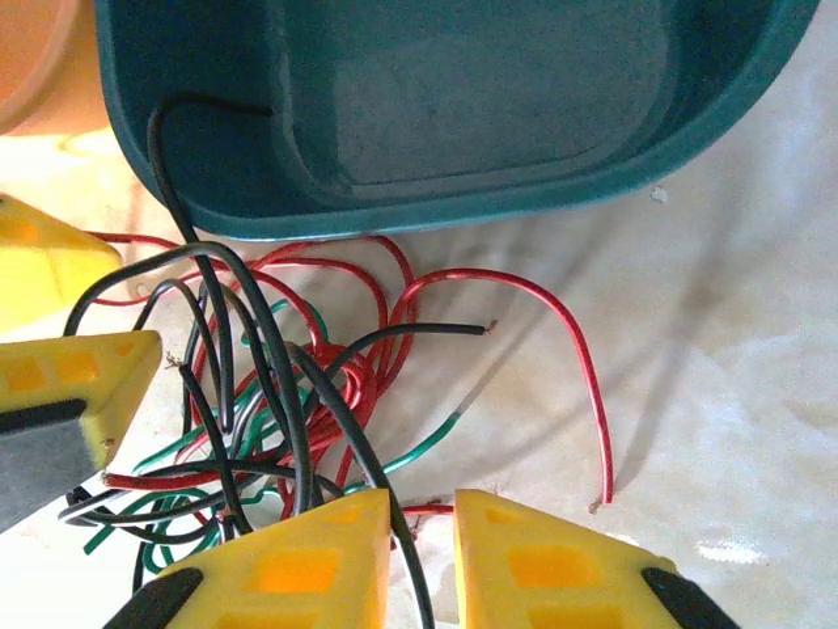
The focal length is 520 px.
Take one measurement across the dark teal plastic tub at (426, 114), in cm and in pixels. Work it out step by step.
Real size ≈ 14.5 cm
Edges: (111, 119), (739, 119)
Apparent size = 739 - 111 = 628 px
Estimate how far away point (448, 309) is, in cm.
17.7
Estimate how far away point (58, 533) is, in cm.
24.1
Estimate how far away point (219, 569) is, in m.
0.06
